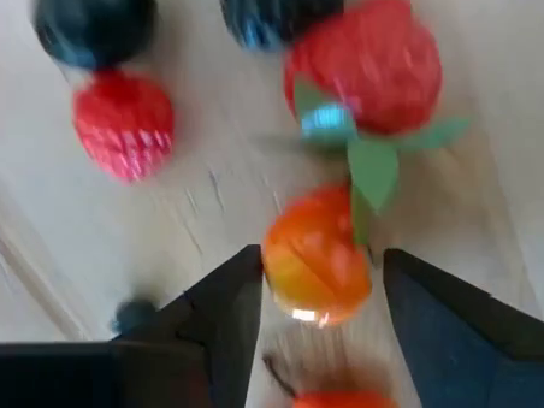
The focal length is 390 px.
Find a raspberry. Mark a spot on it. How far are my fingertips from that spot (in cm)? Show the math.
Where the fingertips would meet: pixel (324, 263), depth ≈ 11.0 cm
Raspberry: pixel (123, 123), depth ≈ 8.7 cm
Ahead = object depth − fingertip depth = 8.7 − 11.0 = -2.3 cm
Right of the fingertips ≈ -4.7 cm
Down from the fingertips ≈ -3.5 cm
Straight-line distance = √(ahead² + right² + down²) = √((-2.3)² + (-4.7)² + (-3.5)²) = 6.3 cm
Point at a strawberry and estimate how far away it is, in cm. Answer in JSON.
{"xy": [364, 64], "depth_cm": 7.2}
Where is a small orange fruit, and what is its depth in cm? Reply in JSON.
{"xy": [315, 264], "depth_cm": 9.0}
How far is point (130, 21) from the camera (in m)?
0.081
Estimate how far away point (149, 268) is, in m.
0.120
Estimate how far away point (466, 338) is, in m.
0.066
